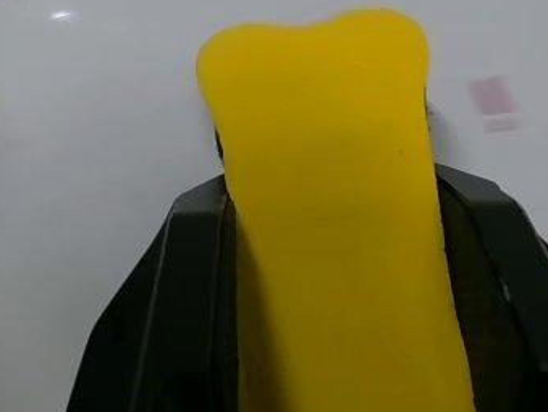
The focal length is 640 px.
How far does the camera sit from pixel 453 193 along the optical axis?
0.089m

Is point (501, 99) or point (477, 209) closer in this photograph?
point (477, 209)

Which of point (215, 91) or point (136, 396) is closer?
point (136, 396)

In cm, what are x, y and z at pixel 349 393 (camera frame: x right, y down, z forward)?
(0.9, 2.3, 8.2)

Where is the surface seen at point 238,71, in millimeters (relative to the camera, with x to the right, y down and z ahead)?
(-5, -20, 95)

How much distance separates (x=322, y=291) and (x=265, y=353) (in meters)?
0.011

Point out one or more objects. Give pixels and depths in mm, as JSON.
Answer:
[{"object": "eraser", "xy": [340, 259], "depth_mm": 85}]

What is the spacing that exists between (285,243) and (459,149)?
0.134ft

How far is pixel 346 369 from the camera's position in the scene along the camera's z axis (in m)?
0.083

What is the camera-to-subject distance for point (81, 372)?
6.5 cm

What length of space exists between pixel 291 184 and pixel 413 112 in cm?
2.0

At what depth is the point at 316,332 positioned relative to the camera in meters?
0.084

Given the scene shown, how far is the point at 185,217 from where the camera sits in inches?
3.36

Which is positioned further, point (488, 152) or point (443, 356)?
point (488, 152)

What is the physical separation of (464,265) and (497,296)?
0.45 inches

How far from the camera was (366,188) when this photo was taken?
0.285ft

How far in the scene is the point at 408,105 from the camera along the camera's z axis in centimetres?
9.1

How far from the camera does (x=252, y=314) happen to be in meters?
0.086
